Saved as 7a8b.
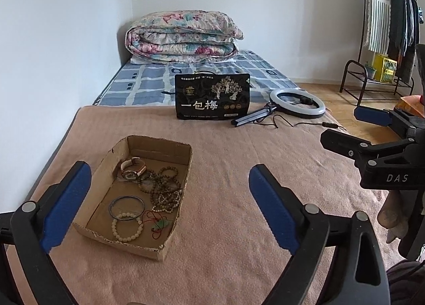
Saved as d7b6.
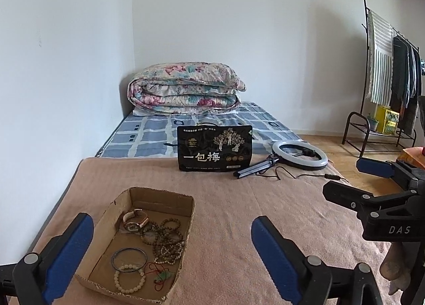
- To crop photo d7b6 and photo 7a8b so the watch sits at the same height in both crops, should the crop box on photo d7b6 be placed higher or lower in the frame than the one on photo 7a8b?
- lower
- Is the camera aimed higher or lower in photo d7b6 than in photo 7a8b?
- higher
